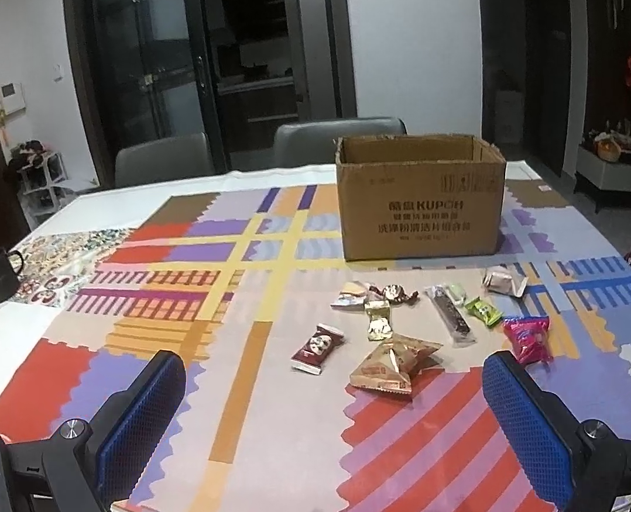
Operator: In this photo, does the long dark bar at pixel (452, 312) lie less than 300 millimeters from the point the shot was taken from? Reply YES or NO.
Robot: NO
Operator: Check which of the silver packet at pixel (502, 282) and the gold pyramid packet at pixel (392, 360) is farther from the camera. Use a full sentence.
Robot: Between the silver packet at pixel (502, 282) and the gold pyramid packet at pixel (392, 360), the more distant from the lens is the silver packet.
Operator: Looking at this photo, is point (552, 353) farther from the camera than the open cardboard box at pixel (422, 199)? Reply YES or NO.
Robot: NO
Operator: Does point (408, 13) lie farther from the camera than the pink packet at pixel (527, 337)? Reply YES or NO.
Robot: YES
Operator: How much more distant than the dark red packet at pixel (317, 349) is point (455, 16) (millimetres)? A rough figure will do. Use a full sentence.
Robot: Relative to the camera, point (455, 16) is deeper than the dark red packet at pixel (317, 349) by 858 millimeters.
